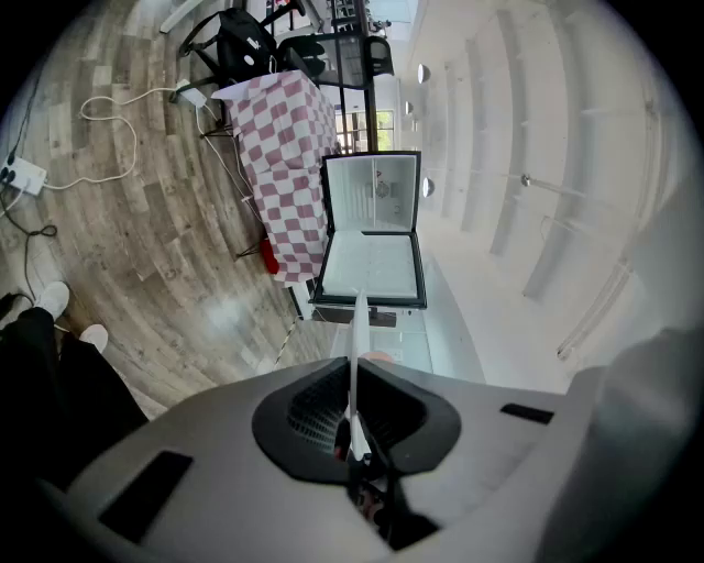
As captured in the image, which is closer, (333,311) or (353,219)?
(353,219)

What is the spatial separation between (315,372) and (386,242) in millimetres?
780

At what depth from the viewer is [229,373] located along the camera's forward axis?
3.282ft

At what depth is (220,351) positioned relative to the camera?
94.9 cm

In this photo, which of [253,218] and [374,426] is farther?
[253,218]

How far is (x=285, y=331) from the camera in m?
1.843

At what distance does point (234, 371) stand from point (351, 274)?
1.238 metres

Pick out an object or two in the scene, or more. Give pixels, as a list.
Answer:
- plate [355, 353]

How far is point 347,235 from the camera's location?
0.817m

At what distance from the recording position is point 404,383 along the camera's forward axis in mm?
70

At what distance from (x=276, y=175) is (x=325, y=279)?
1.790 feet

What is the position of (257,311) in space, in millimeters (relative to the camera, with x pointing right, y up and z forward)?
(-845, -287, 1379)

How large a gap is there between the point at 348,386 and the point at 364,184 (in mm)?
1039

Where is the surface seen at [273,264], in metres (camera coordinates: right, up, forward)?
(-0.713, 0.145, 1.438)

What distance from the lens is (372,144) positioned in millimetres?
1017

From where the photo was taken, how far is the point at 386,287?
665 millimetres

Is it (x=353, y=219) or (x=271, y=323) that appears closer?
(x=353, y=219)

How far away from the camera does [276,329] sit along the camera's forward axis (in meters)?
1.670
